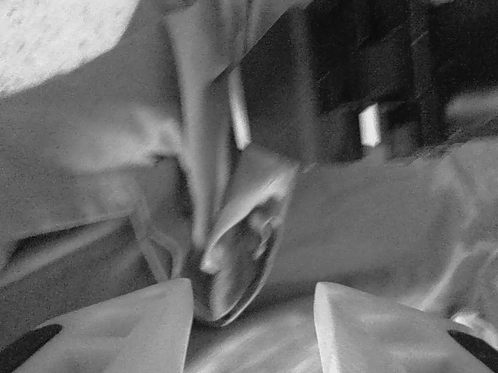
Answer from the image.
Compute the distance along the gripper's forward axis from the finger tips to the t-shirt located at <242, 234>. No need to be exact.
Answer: It's 7 centimetres.
